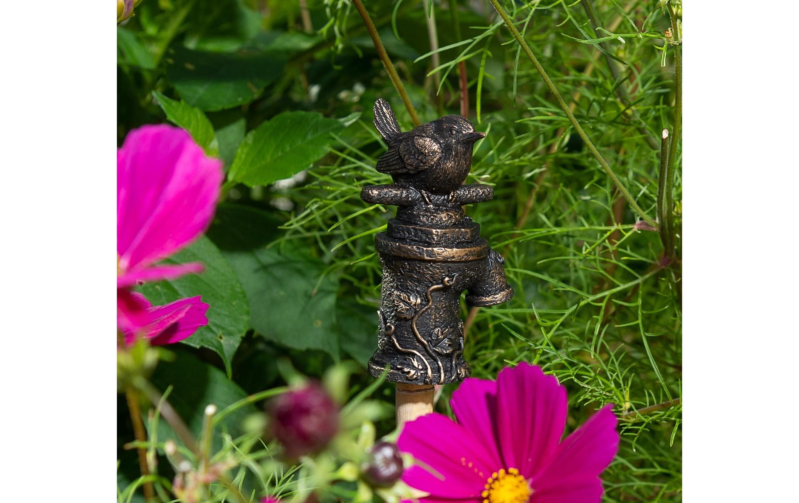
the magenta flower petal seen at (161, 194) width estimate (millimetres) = 30
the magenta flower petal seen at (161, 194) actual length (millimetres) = 42
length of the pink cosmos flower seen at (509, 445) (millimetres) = 76
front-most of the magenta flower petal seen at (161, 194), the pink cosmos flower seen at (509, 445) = magenta flower petal
